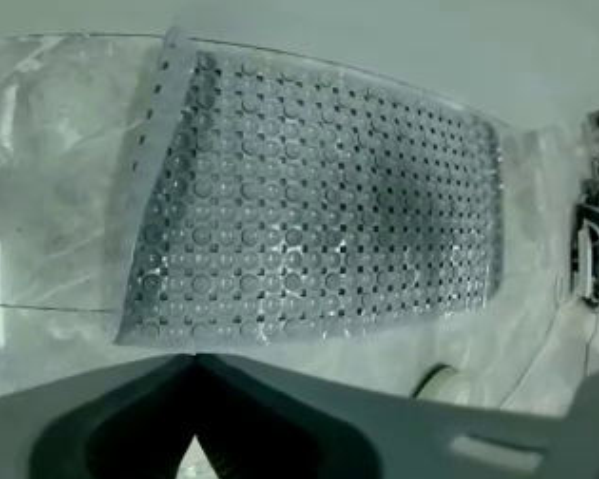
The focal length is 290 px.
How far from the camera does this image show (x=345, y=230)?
389 mm

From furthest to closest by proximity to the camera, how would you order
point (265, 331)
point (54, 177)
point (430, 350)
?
point (430, 350)
point (265, 331)
point (54, 177)

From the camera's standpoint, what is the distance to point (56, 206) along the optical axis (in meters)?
0.23

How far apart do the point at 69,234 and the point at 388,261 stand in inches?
16.17

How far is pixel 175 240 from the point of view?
289mm

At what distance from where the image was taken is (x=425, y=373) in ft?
1.57

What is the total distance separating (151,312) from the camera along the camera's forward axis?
0.903 feet

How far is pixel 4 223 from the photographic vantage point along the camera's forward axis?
0.20 meters

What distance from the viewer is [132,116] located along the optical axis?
0.27 metres

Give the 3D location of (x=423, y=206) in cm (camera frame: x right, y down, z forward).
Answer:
(19.2, -4.8, 46.0)

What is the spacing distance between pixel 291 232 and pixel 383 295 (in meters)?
0.17

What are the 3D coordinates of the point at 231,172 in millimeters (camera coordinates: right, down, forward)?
(-76, -78, 318)

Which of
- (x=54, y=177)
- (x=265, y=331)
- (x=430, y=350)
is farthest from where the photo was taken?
(x=430, y=350)

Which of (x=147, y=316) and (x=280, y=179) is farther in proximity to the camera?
(x=280, y=179)

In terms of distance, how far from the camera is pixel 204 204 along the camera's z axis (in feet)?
1.00

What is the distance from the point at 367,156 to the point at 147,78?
0.31 meters

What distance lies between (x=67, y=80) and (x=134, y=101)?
8.9 cm

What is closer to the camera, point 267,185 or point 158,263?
point 158,263

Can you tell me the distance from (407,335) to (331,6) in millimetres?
451

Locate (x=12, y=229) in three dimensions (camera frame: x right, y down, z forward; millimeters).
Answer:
(-300, -6, 205)

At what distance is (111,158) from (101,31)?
0.566ft

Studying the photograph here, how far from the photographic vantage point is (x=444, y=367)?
0.49 metres

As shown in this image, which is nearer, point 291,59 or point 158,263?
point 158,263
